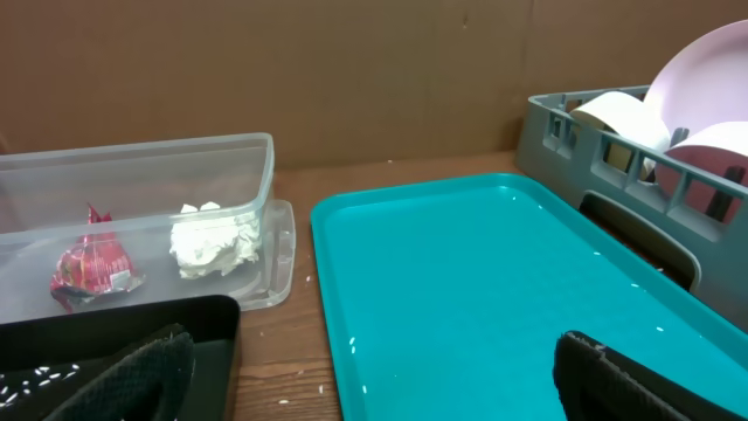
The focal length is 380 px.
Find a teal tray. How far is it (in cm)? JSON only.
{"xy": [469, 268], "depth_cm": 37.9}
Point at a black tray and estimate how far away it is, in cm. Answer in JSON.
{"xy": [55, 343], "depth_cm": 28.9}
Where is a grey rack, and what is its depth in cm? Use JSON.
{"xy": [562, 146], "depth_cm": 49.4}
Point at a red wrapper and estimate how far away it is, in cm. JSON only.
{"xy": [95, 273], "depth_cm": 30.9}
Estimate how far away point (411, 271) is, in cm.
37.7
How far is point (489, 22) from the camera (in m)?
0.541
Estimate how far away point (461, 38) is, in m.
0.547
